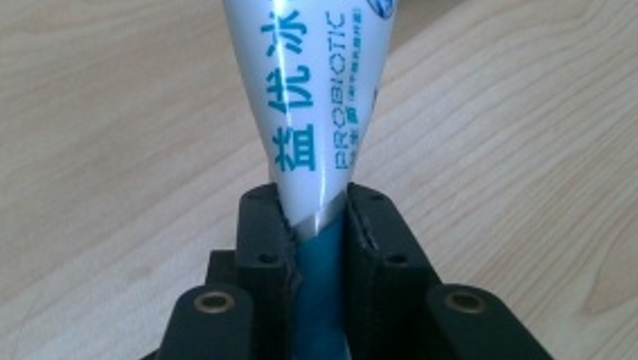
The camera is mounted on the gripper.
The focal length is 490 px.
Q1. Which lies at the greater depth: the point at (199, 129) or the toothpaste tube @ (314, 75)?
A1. That's the point at (199, 129).

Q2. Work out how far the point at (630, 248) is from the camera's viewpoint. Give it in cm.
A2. The camera is 21.1 cm from the point at (630, 248).

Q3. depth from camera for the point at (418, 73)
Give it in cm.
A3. Approximately 22.8 cm.

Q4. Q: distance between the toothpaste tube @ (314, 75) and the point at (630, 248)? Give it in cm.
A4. Around 18.0 cm, point to point.

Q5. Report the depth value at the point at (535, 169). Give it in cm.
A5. 21.8 cm or so.

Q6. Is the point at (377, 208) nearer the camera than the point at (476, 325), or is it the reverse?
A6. The point at (476, 325), by the look of it.

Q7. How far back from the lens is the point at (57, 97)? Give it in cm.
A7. 20.1 cm.

